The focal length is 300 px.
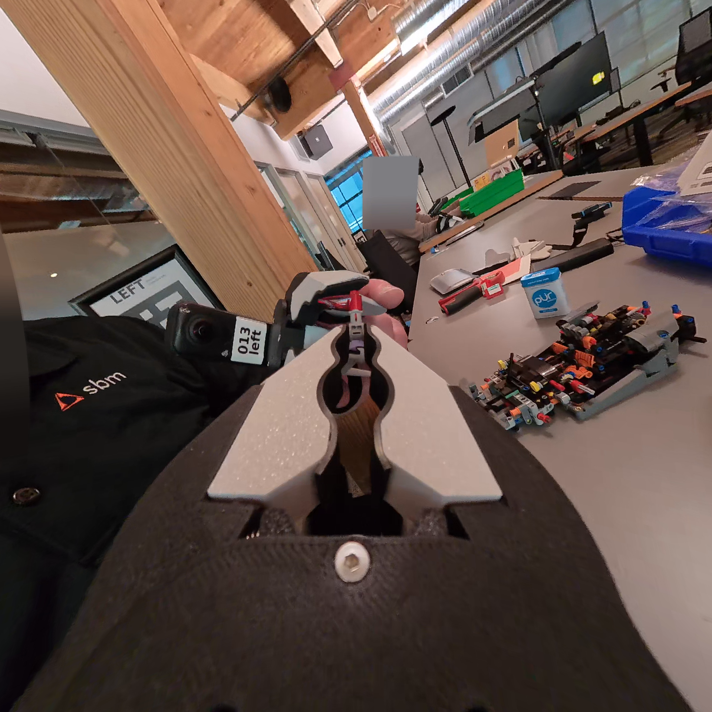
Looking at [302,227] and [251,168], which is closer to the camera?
[251,168]

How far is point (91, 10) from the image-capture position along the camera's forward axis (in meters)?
0.455

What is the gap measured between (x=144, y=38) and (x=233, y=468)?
0.755 metres

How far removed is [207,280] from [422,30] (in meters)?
4.749

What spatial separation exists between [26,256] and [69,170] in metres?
0.713

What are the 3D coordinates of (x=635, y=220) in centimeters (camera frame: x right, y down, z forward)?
(43.9, -21.4, 47.0)

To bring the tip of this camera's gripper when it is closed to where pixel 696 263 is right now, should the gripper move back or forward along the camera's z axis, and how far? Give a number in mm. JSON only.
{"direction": "forward", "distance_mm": 237}

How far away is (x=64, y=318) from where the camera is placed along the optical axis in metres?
0.324

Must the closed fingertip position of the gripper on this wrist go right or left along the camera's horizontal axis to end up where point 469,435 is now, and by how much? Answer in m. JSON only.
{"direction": "right", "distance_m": 0.029}

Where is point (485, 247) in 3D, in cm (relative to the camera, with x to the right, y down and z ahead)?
(48.1, -40.0, 110.5)

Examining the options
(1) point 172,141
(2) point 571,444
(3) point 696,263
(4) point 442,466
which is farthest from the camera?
(1) point 172,141

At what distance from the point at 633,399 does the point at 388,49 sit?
5679mm

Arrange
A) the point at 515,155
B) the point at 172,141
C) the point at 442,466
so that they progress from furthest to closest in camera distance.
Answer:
1. the point at 515,155
2. the point at 172,141
3. the point at 442,466

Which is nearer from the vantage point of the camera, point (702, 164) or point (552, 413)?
point (702, 164)

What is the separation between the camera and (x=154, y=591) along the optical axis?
1.80 inches

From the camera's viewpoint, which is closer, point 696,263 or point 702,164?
point 702,164

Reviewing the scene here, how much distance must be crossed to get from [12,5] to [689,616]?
104.7cm

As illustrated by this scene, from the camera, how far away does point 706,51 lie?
3.310 metres

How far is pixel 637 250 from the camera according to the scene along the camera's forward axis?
1.667 ft

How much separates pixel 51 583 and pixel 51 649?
31 mm

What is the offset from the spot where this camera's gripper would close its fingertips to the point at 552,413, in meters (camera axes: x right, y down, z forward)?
(0.208, 0.076, 0.165)

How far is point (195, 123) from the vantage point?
0.523 m

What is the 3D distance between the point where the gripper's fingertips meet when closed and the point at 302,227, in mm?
4565

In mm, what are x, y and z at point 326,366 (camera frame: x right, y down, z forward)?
(-10, 4, 102)

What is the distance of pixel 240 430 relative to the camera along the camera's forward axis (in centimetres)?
7.8

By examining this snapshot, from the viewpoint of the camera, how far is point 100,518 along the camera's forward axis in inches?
7.98

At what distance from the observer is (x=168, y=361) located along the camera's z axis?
35.4 centimetres
